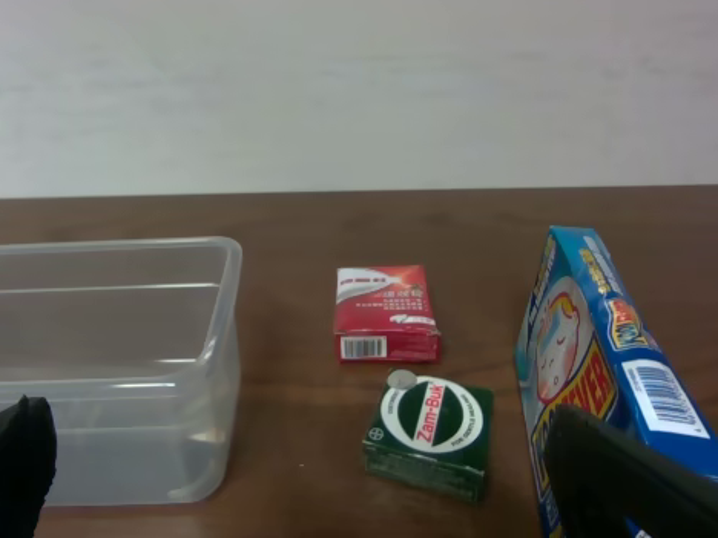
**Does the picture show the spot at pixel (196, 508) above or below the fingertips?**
Below

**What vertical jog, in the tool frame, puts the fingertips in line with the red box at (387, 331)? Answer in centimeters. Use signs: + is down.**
11

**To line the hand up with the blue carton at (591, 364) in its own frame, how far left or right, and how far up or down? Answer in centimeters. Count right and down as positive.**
(13, 6)

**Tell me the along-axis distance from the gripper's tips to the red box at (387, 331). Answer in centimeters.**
21

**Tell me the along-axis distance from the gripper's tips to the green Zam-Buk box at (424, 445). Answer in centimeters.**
12

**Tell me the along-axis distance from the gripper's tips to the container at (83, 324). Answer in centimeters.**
23

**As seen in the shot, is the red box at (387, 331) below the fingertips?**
No

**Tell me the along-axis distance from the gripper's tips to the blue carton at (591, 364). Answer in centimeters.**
11

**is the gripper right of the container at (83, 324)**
Yes

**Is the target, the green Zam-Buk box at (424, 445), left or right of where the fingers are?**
right

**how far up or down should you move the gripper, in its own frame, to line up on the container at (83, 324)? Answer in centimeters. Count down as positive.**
12

